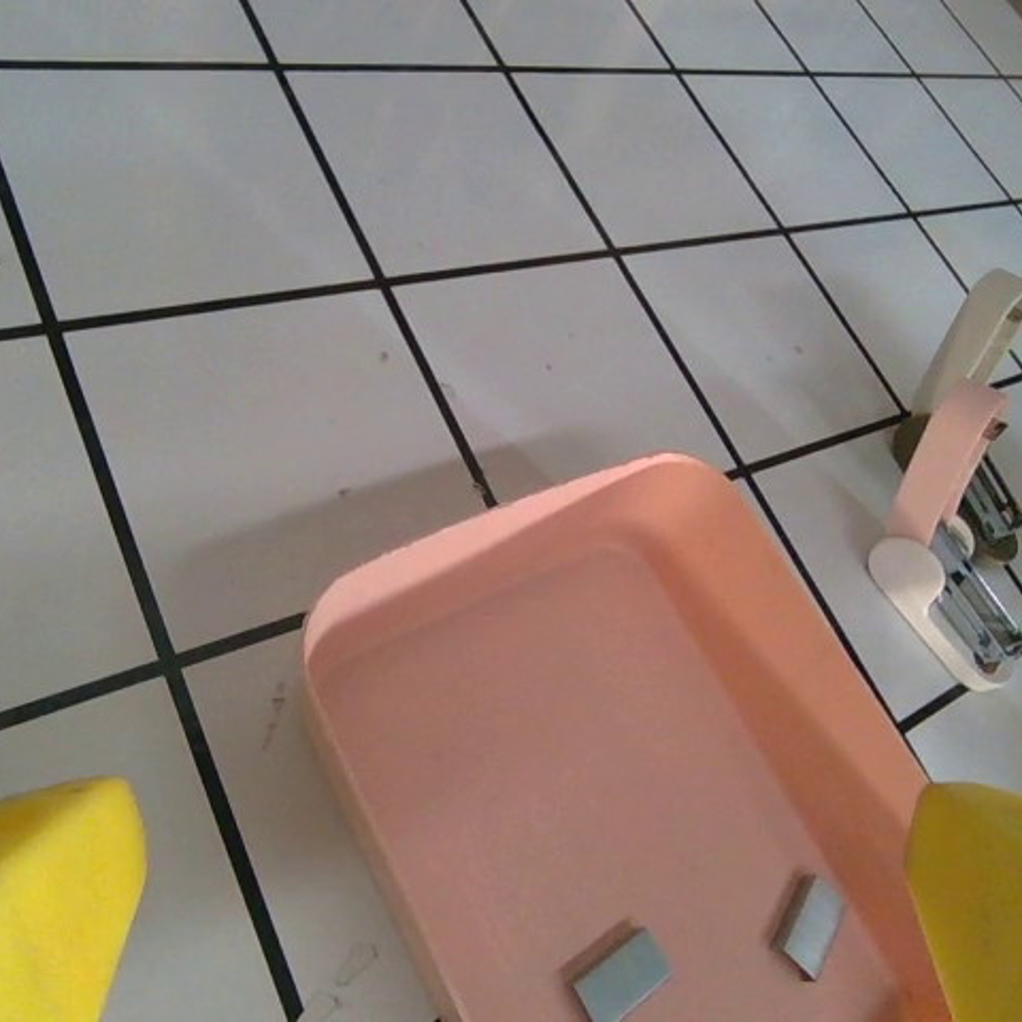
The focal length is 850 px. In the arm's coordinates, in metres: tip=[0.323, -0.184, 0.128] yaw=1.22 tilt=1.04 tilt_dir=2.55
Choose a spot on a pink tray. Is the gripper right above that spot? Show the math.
Pink tray: pixel (590, 714)
Where the gripper would land: (322, 914)
Gap right in the image ~ 0.068 m
Gap up in the image ~ 0.054 m
Image right, in the arm's axes = (cos(yaw), sin(yaw)) = (cos(1.22), sin(1.22)) = (0.344, 0.939)
Image up, in the arm's axes = (-sin(yaw), cos(yaw)) = (-0.939, 0.344)
Move = gap right * image right + gap up * image up = 0.068 * (0.344, 0.939) + 0.054 * (-0.939, 0.344) = (-0.027, 0.082) m
New position = tip + move = (0.323, -0.184) + (-0.027, 0.082) = (0.296, -0.102) m
Length of the move = sqrt((-0.027)**2 + 0.082**2) = 0.086 m
Lined up (within 0.02 m)? 0.086 >= 0.02, so no
